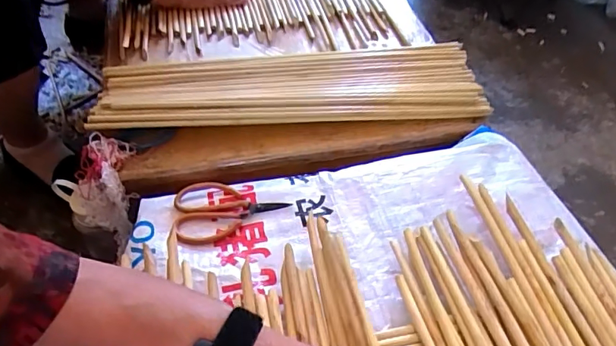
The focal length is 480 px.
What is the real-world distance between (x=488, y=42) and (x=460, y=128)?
0.622 meters

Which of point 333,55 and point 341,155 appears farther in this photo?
point 333,55

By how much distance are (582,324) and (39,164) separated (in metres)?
0.822

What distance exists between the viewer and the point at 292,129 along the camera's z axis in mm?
660

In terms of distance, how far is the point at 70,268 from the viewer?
267 millimetres

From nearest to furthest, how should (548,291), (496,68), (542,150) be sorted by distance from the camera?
1. (548,291)
2. (542,150)
3. (496,68)

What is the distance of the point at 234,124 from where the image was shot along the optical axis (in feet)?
2.134

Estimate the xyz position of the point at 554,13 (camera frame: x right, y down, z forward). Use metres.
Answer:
(0.640, -0.414, 1.246)

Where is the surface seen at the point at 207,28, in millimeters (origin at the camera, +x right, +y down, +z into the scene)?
(-173, -249, 827)

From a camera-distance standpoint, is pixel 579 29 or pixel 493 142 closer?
pixel 493 142

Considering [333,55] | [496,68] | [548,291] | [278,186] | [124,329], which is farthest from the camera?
[496,68]

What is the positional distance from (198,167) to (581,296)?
45.7 cm

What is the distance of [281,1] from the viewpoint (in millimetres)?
880

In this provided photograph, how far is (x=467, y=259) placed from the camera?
0.448 metres

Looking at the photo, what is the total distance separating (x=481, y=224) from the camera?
0.502 m

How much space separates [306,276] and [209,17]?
21.59 inches

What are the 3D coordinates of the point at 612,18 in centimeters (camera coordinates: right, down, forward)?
(77.2, -39.1, 121.8)

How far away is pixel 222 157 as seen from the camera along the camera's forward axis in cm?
63.9

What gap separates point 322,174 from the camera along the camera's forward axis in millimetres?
548

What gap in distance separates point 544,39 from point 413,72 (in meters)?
0.640

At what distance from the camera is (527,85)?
108.3 cm

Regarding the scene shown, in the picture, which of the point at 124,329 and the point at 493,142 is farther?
the point at 493,142

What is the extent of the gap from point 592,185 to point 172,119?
0.785 meters
